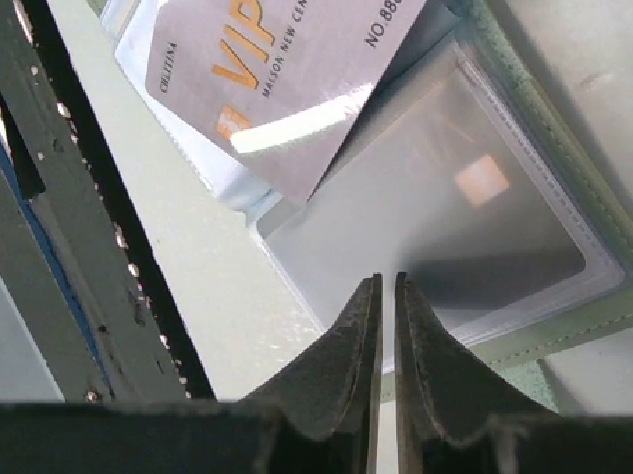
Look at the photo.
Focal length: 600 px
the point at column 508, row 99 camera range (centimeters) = 11.8
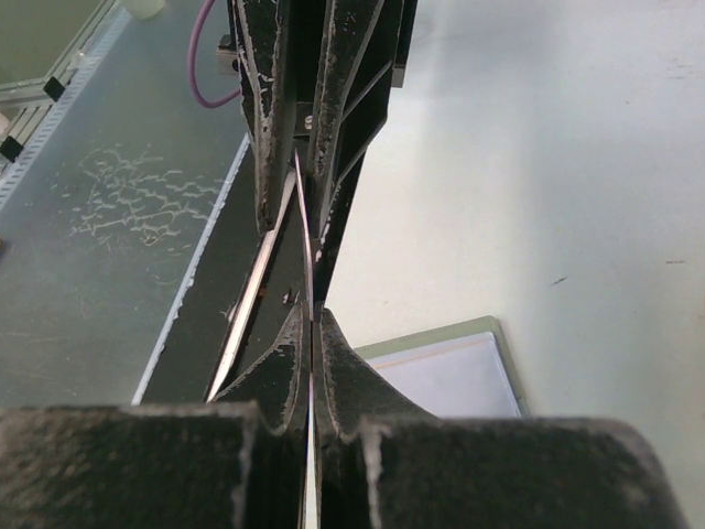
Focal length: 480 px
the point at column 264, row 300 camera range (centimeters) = 39.4
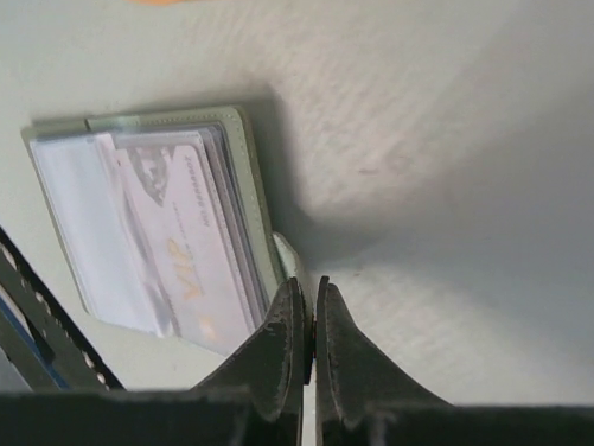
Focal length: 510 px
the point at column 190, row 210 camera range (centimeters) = 18.4
